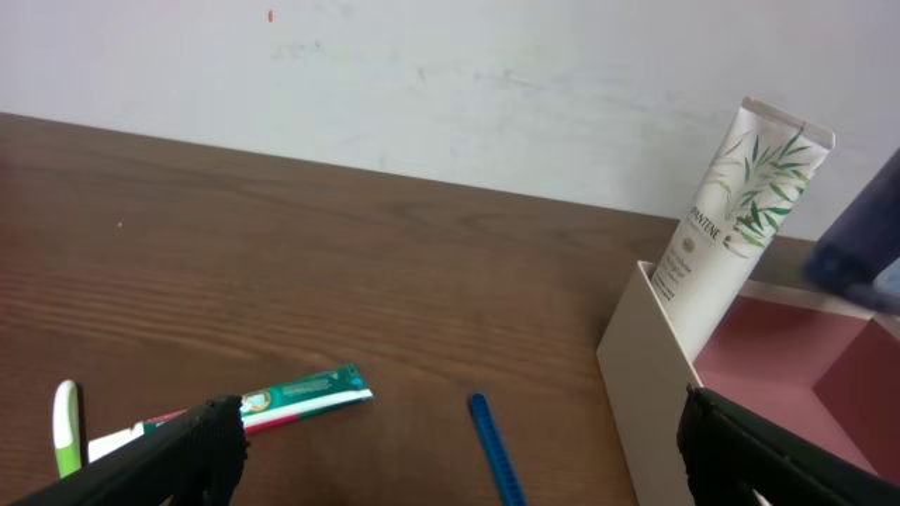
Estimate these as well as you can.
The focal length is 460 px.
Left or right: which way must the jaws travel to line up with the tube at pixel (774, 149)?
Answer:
Right, that's it.
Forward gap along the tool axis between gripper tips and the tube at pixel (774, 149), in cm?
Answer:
16.4 cm ahead.
